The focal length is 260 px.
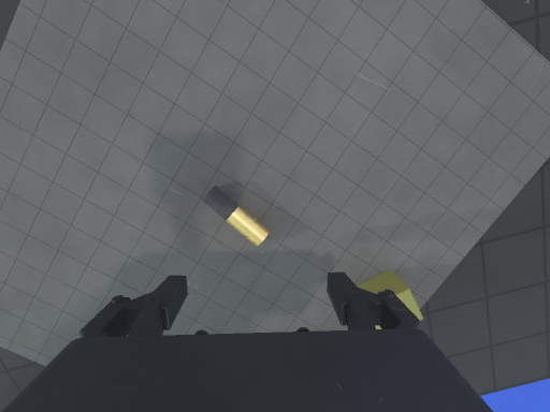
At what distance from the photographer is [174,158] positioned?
0.589 ft

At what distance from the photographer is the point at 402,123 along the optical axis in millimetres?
180

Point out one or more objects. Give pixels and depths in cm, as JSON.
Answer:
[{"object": "battery", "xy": [235, 216], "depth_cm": 17.6}]

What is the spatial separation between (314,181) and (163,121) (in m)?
0.11

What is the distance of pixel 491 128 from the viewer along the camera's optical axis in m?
0.18

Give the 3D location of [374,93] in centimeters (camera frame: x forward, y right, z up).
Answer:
(17.5, 6.7, 7.6)

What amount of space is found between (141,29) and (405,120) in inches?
7.15

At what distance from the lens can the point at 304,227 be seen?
19.4cm

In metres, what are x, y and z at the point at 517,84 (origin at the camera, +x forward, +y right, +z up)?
(0.177, 0.165, 0.083)

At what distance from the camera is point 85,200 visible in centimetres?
18.4

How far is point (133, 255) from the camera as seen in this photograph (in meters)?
0.19

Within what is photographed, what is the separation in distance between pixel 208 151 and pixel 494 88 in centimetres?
20.0

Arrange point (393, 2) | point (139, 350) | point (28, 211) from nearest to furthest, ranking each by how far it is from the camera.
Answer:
point (139, 350) < point (393, 2) < point (28, 211)

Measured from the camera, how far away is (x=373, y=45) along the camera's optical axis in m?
0.17

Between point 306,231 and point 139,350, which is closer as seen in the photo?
point 139,350

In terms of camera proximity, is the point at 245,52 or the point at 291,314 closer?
the point at 245,52

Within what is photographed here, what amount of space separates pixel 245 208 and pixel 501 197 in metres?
0.19

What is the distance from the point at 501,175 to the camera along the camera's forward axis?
19.1cm
